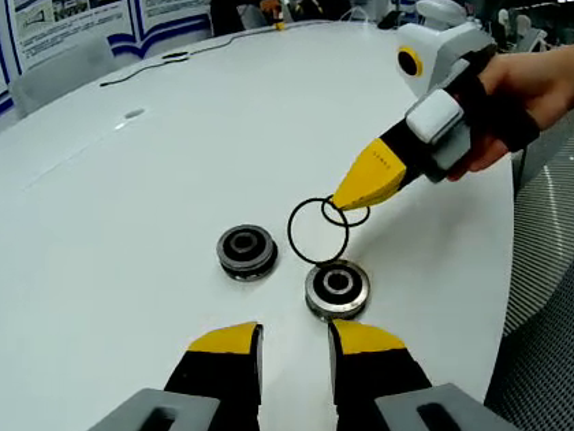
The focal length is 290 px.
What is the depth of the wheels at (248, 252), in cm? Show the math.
Physical size ~ 4.3 cm
Opposite edges: (217, 252), (276, 252)
Size in the image = 276 - 217 = 59 px
Depth = focal length * physical size / size in the image = 290 * 4.3 / 59 = 21.1 cm
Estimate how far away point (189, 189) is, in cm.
29.2
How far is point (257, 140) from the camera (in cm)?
36.5
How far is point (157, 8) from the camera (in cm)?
186.0
